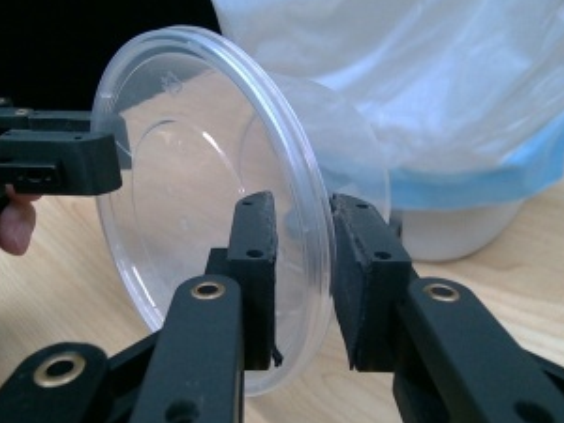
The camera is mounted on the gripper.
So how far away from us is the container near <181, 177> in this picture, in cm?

approximately 16.4 centimeters

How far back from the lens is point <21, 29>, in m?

approximately 0.629 meters

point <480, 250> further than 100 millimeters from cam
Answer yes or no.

yes

